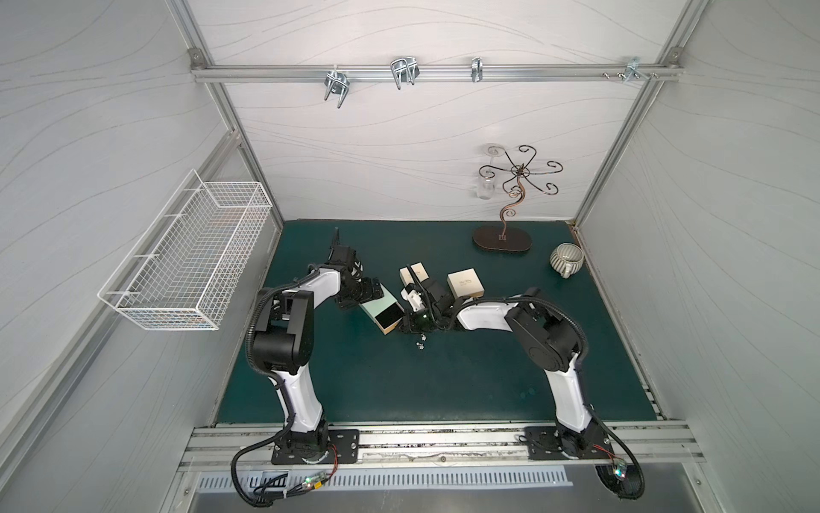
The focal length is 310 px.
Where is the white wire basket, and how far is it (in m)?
(218, 228), 0.772 m
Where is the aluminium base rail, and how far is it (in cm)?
(486, 443), 76.8 cm
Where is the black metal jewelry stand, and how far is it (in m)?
(516, 240), 1.173 m
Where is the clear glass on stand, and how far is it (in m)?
(486, 181), 1.054 m
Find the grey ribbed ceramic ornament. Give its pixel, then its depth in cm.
(568, 257), 110.9 cm
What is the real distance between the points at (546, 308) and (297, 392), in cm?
47.8
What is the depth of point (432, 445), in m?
0.761
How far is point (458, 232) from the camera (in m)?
1.187
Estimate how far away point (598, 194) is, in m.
1.138
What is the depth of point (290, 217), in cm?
125.1
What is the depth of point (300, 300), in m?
0.526
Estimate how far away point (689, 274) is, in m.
0.772
